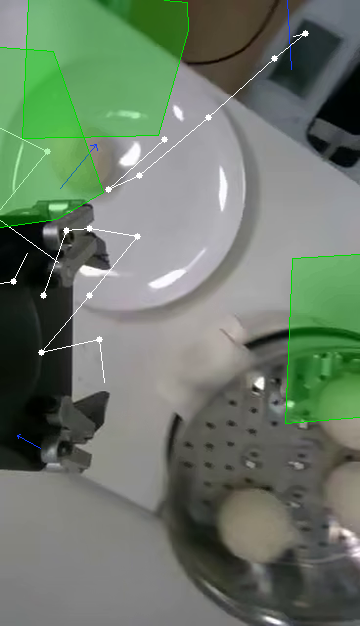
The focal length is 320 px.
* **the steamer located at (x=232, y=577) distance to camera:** 32.0 cm.
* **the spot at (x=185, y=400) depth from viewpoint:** 28.9 cm.
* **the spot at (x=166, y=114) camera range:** 41.0 cm.
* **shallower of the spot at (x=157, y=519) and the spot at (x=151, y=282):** The spot at (x=151, y=282).
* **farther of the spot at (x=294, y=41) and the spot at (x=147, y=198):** The spot at (x=294, y=41).
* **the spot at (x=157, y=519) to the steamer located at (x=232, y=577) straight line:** 24.8 cm.
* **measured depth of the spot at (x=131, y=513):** 52.3 cm.
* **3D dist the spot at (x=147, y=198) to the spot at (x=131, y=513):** 49.3 cm.
